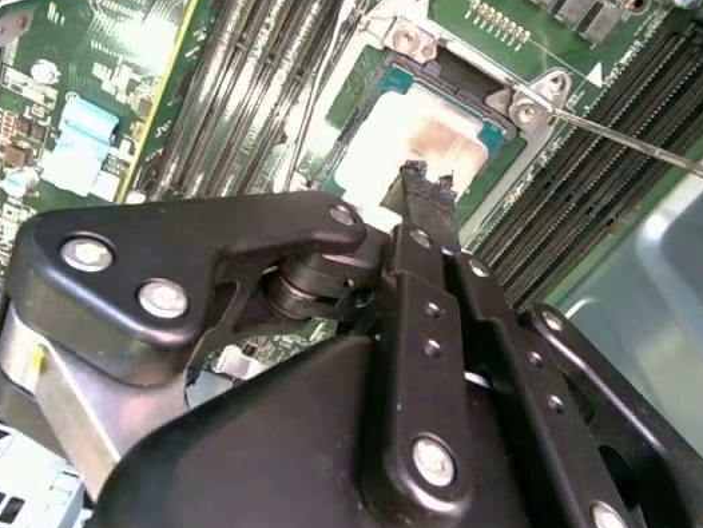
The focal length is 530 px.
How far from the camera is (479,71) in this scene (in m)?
0.168

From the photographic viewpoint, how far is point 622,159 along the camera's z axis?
0.181m

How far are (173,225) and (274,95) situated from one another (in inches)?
4.06

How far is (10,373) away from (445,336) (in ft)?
0.212

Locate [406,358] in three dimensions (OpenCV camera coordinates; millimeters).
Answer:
(8, 14, 77)

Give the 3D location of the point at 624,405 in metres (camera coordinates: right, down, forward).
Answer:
(0.053, 0.027, 0.101)

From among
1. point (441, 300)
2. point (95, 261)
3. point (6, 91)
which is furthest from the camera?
point (6, 91)

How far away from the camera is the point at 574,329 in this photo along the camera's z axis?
12.0 centimetres

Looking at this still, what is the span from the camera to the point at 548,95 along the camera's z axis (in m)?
0.171

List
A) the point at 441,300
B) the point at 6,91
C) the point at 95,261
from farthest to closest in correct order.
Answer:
the point at 6,91
the point at 441,300
the point at 95,261

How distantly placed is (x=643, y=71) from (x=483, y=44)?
0.170 feet

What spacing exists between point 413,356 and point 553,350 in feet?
0.154

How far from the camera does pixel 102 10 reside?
16.4 cm

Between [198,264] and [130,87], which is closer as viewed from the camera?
[198,264]

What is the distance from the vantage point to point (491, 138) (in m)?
0.176

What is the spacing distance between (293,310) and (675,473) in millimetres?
76

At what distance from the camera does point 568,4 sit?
0.492ft

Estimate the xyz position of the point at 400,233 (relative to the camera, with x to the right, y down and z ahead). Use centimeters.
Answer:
(1.1, -0.7, 12.0)

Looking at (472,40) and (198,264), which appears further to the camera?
(472,40)

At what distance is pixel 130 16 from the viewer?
165mm

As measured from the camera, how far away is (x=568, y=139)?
7.08 inches

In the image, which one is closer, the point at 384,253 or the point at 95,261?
the point at 95,261

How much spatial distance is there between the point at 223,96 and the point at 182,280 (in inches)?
4.61
